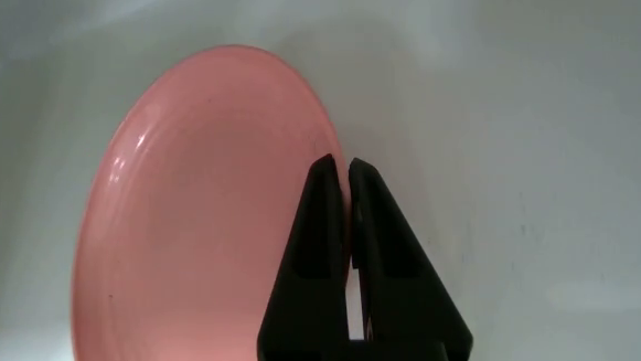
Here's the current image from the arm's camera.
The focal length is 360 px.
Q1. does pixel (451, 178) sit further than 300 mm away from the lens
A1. no

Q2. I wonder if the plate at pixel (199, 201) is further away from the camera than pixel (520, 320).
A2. yes

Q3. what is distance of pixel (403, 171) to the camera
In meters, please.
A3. 0.154 m

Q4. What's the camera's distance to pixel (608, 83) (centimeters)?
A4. 13.9 cm

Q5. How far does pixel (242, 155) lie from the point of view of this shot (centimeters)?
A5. 16.1 cm

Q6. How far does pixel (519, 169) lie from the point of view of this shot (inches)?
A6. 5.3 in

